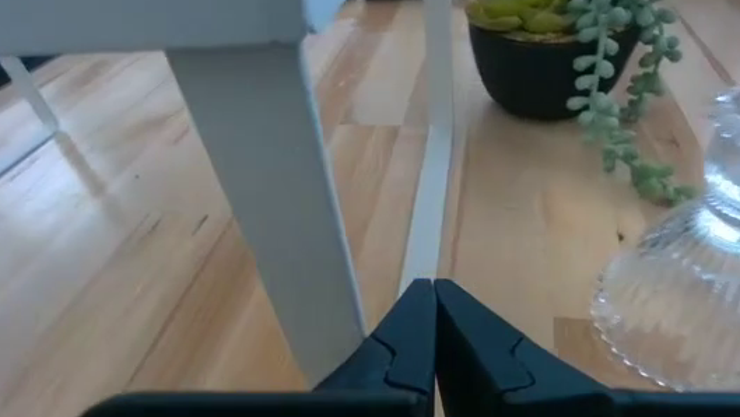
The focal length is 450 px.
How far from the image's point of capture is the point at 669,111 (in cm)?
28.8

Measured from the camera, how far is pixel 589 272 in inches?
7.75

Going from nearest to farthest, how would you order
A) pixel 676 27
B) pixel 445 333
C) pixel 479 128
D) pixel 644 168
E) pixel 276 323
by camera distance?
1. pixel 445 333
2. pixel 276 323
3. pixel 644 168
4. pixel 479 128
5. pixel 676 27

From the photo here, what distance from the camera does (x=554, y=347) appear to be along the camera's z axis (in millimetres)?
171

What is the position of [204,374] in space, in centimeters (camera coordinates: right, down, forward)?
(-6.7, 6.7, 18.4)

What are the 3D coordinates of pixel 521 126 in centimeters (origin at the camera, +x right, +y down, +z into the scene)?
(10.0, -5.4, 29.5)

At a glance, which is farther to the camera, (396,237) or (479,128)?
(479,128)

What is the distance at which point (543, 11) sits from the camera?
25.4cm

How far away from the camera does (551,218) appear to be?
8.92 inches

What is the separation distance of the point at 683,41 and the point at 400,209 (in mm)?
306

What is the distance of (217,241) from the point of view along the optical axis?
0.809 ft

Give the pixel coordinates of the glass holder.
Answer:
[705,290]

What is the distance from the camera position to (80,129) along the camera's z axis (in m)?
0.373

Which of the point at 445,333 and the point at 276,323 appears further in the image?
the point at 276,323

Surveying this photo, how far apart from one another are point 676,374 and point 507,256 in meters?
0.081

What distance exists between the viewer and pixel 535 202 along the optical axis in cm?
23.8

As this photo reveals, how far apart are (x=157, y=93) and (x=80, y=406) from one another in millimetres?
301

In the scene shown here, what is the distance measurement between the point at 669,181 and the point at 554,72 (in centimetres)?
8.8
